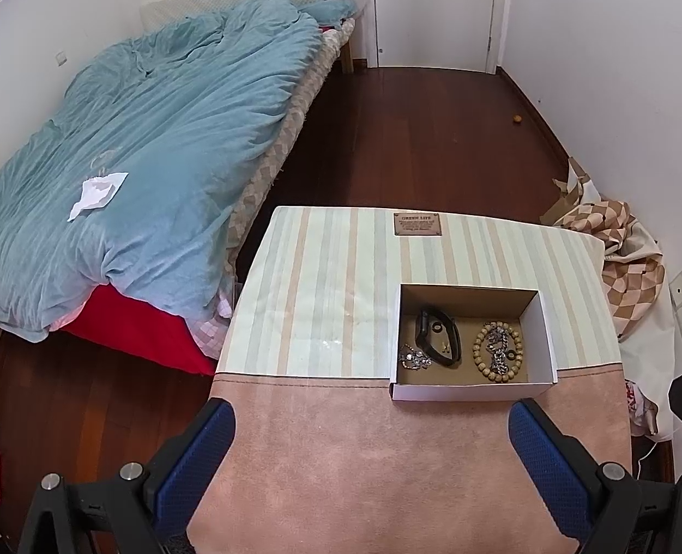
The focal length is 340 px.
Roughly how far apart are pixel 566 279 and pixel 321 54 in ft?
3.981

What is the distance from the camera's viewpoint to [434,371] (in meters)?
0.383

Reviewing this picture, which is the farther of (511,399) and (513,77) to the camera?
(513,77)

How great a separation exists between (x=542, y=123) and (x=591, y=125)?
1.589ft

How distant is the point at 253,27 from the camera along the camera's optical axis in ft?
3.591

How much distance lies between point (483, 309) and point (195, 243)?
0.406 meters

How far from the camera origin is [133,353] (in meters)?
0.704

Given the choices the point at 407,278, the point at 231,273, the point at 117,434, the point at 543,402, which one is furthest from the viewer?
the point at 117,434

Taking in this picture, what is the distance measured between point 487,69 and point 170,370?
261.0 cm

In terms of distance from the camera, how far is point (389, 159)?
4.471 ft

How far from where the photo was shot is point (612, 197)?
0.894m

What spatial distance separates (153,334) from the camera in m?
0.589

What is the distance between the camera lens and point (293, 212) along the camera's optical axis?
57.0 cm

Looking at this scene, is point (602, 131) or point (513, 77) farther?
point (513, 77)

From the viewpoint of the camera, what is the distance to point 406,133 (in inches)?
58.38

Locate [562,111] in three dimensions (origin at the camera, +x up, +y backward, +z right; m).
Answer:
(0.814, -1.183, 1.013)

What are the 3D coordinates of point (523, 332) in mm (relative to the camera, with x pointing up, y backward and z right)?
(-70, -387, 238)

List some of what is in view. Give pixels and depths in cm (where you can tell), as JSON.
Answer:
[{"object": "white open cardboard box", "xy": [471, 391], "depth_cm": 31.7}, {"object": "cloth-covered table", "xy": [368, 467], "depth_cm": 32.7}, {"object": "blue duvet", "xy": [139, 151], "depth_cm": 48.4}, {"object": "wooden bead bracelet", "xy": [499, 350]}]
